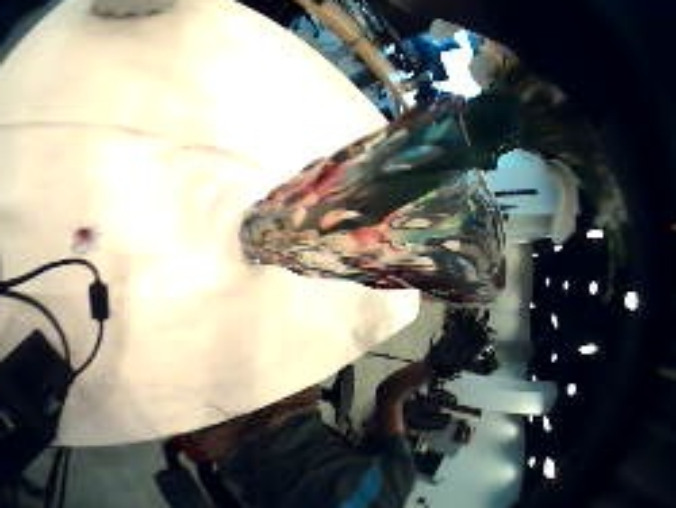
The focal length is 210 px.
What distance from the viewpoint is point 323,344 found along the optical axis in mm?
409

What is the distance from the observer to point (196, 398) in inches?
7.92

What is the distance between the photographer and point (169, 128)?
19.1 centimetres

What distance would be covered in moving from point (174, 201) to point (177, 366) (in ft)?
0.704

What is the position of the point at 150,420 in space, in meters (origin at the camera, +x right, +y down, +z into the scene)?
(-0.201, 0.227, 0.148)

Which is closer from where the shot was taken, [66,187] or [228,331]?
[66,187]

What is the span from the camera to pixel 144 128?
0.162m

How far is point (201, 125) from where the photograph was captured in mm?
235

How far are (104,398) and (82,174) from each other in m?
0.277

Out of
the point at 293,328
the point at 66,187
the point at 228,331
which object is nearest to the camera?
the point at 66,187

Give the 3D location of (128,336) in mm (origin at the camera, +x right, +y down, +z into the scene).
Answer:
(-214, 102, 143)

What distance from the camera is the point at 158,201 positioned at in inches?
7.16

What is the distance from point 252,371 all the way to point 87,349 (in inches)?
8.89

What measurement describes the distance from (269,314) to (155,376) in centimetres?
18.2

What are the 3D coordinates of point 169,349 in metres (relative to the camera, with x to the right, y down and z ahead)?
(-0.184, 0.123, 0.181)

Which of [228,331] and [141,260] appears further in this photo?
[228,331]

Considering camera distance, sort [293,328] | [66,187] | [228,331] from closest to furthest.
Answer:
1. [66,187]
2. [228,331]
3. [293,328]

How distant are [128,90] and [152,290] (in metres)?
0.288

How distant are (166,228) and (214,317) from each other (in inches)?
5.21

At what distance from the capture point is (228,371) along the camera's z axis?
0.791ft

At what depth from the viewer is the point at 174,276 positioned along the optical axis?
0.645 feet

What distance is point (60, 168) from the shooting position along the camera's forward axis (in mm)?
73
